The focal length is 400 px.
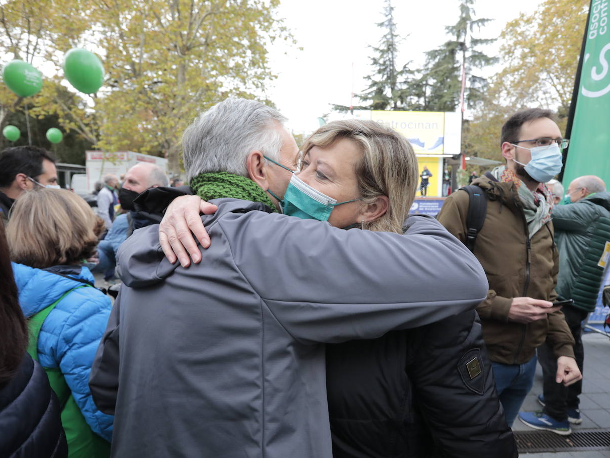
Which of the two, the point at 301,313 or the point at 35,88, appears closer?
the point at 301,313

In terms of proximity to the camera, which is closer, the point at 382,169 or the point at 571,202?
the point at 382,169

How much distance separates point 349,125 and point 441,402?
2.83ft

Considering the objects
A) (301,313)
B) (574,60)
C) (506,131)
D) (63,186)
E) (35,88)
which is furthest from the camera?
(63,186)

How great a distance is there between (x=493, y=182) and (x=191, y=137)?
1737mm

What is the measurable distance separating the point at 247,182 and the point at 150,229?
13.0 inches

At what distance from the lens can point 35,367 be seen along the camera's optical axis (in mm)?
1018

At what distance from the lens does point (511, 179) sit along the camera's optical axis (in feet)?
7.99

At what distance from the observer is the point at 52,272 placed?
1833mm

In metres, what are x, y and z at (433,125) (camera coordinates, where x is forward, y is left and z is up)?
(20.26, -6.59, 5.33)

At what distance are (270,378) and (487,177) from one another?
206 cm

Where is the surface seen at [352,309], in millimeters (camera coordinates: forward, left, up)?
(889, -107, -180)

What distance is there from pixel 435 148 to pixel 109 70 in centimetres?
1497

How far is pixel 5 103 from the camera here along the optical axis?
1392 cm

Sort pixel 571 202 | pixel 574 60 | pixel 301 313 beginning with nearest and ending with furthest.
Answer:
pixel 301 313 < pixel 571 202 < pixel 574 60

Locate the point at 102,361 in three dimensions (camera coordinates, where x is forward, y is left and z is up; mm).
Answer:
(1339, 670, -440)

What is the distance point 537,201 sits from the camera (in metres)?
2.47

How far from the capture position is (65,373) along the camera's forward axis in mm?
1646

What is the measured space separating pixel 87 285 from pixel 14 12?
11.4 m

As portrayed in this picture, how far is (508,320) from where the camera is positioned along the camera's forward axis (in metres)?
2.08

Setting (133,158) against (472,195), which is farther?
(133,158)

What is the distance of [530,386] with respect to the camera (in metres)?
2.42

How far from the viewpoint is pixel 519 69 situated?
1958 centimetres
